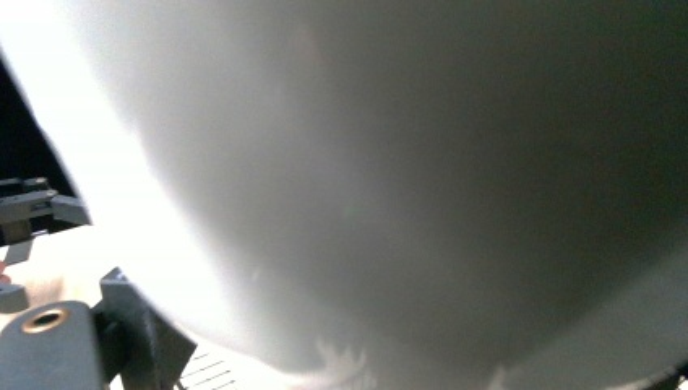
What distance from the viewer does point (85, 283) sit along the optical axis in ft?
1.17

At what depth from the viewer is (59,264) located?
378mm

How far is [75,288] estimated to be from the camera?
0.35 metres

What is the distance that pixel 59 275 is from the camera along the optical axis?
365mm

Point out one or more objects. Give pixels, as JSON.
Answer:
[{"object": "tumbler wall", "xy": [406, 181]}]

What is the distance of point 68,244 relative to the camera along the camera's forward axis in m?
0.40
